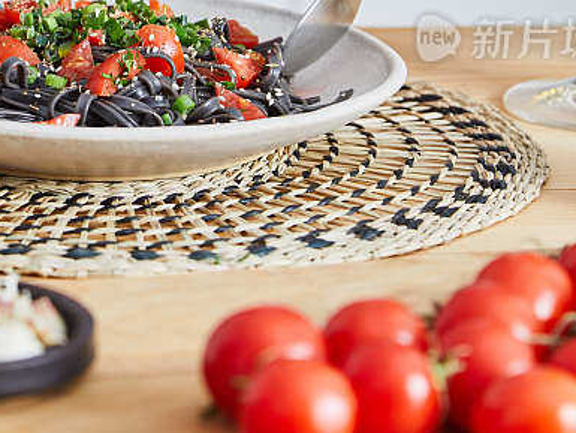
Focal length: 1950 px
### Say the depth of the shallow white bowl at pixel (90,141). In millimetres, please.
Around 767 mm.

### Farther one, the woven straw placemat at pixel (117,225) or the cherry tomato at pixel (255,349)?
It's the woven straw placemat.

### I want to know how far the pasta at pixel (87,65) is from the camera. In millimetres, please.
Close to 903 mm.

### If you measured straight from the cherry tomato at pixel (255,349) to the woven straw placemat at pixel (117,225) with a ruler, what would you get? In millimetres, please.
Around 188 mm, point to point.

